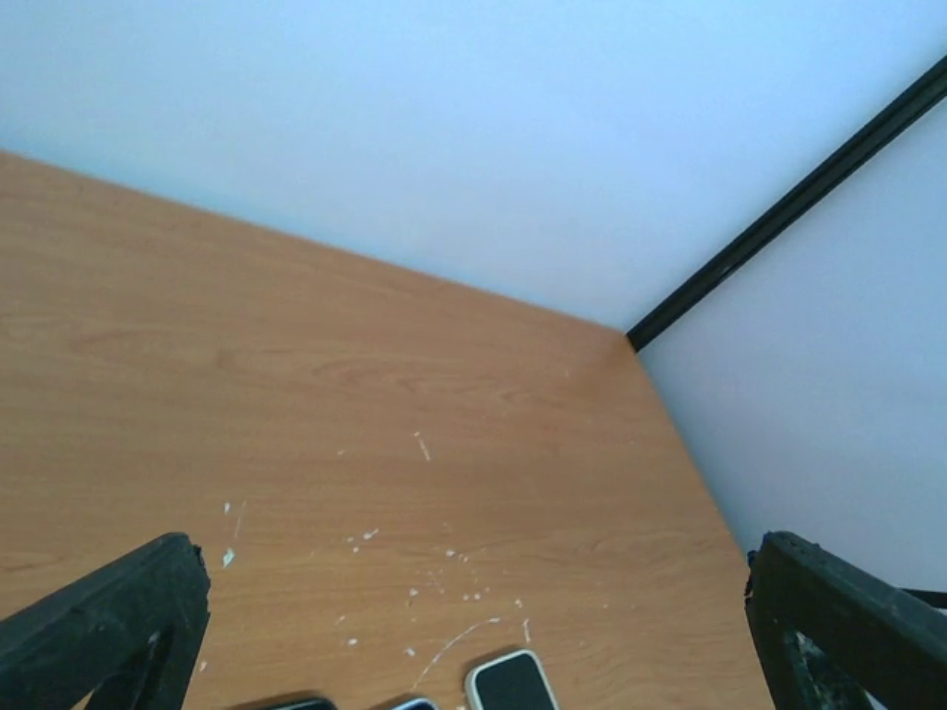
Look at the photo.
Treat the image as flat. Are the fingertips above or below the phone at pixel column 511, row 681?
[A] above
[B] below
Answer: A
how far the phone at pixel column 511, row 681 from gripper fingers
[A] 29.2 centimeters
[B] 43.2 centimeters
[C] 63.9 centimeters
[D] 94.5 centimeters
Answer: B
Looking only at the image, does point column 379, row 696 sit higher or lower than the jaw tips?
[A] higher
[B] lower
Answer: B
